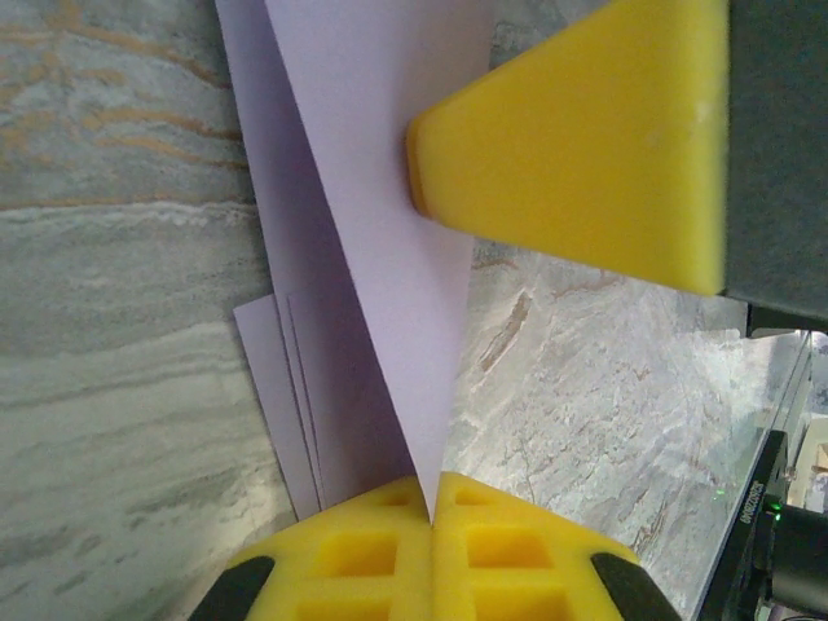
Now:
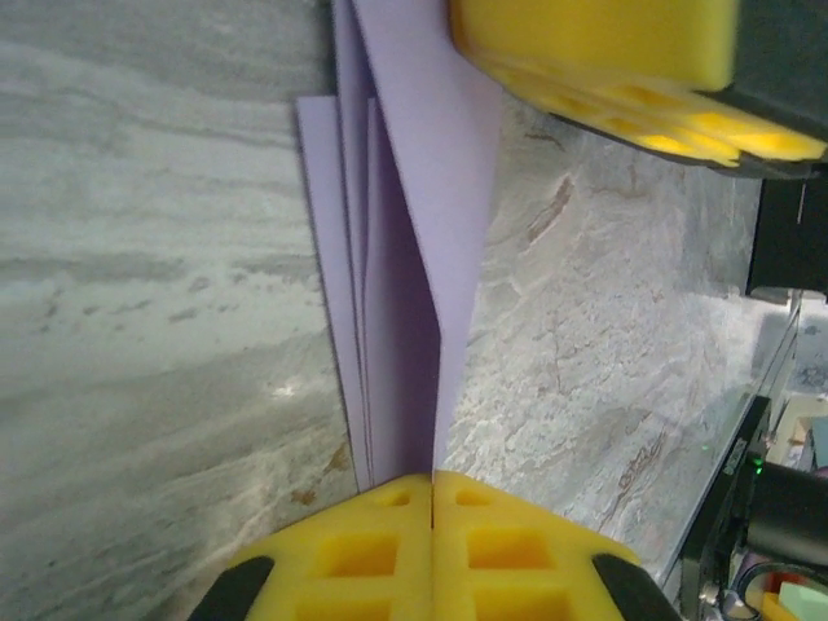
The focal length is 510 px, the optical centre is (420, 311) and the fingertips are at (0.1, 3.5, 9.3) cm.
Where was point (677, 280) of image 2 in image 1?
[664, 349]
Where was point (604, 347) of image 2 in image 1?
[584, 444]
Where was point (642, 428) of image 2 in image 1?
[638, 509]
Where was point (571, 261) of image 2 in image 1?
[535, 374]
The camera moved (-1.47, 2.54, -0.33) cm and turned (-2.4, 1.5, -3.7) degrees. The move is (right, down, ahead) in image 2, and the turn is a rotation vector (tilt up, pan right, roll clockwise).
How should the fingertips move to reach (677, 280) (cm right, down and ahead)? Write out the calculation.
Same point in image 1: (664, 349)
Lens distortion: small
Corrected for the turn = (664, 349) rotated by (2.4, -1.5, 3.7) degrees = (645, 342)
Disparity in y = 342 - 280 = 62 px
Pixels from centre = 342 - 311 = 31 px
Depth = (focal length · move down - pixels from centre · move ahead) / disparity = (510 · 2.54 - 31 · (-0.33)) / 62 = (1295.4 - (-10.23)) / 62 = 1305.63 / 62 = 21.1 cm
Right of the camera = (x - centre x) · depth / focal length = (677 - 420) · 21.1 / 510 = 10.6 cm
Down from the camera = (y - centre y) · depth / focal length = (280 - 311) · 21.1 / 510 = -1.3 cm
Offset = (right, down, depth) - fingertips = (10.6, -1.3, 21.1) - (0.1, 3.5, 9.3) = (10.5, -4.8, 11.8) cm
Is that point where the fingertips would close? no
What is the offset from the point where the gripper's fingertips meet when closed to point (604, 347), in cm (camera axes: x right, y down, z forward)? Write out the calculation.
Same point in image 1: (584, 444)
Lens distortion: small
Corrected for the turn = (584, 444) rotated by (2.4, -1.5, 3.7) degrees = (560, 430)
Disparity in y = 430 - 347 = 83 px
Pixels from centre = 430 - 311 = 119 px
Depth = (focal length · move down - pixels from centre · move ahead) / disparity = (510 · 2.54 - 119 · (-0.33)) / 83 = (1295.4 - (-39.27)) / 83 = 1334.67 / 83 = 16.1 cm
Right of the camera = (x - centre x) · depth / focal length = (604 - 420) · 16.1 / 510 = 5.8 cm
Down from the camera = (y - centre y) · depth / focal length = (347 - 311) · 16.1 / 510 = 1.1 cm
Offset = (right, down, depth) - fingertips = (5.8, 1.1, 16.1) - (0.1, 3.5, 9.3) = (5.7, -2.4, 6.8) cm
Is that point where the fingertips would close? no
